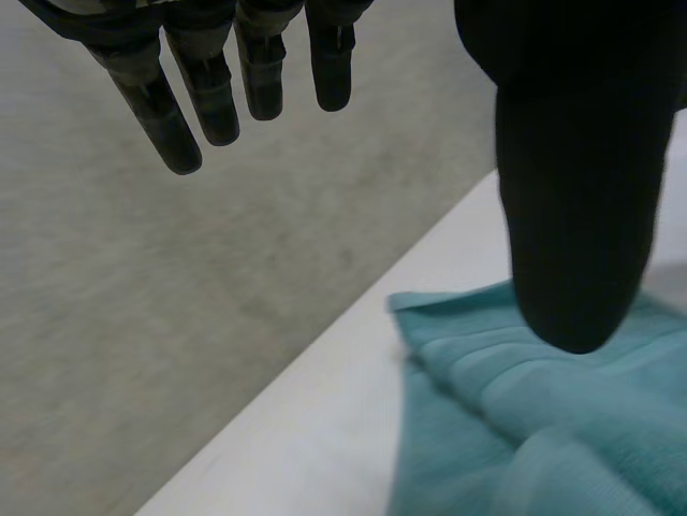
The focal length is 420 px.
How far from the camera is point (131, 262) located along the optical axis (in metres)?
0.571

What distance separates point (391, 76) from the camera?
0.820 m

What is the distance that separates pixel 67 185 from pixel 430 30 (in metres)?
0.749

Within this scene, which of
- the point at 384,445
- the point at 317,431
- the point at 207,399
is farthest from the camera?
the point at 207,399

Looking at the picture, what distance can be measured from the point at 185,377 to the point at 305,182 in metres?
0.359

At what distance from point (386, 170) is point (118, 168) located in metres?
0.454

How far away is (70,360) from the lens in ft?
1.737

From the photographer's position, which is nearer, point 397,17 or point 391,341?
point 391,341

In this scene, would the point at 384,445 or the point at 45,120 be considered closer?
the point at 384,445

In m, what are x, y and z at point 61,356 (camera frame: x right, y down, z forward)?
(-0.356, 0.119, 0.525)

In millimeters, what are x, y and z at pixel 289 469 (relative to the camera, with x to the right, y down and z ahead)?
(-61, 230, 465)

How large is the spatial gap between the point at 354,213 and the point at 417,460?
0.470 metres

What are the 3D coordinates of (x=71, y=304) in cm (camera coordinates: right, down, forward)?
(-34.9, 5.5, 53.3)

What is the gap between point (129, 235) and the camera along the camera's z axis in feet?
1.876

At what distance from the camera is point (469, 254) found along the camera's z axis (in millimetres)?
654

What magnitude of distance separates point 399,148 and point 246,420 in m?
0.556

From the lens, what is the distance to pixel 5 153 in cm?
50.8

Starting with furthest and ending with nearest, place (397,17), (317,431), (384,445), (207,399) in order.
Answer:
(397,17), (207,399), (317,431), (384,445)

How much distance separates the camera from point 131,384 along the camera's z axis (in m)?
0.563

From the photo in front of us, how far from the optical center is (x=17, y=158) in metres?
0.513

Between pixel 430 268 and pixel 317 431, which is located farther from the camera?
pixel 430 268

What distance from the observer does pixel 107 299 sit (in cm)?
55.4

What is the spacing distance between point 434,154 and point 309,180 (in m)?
0.297
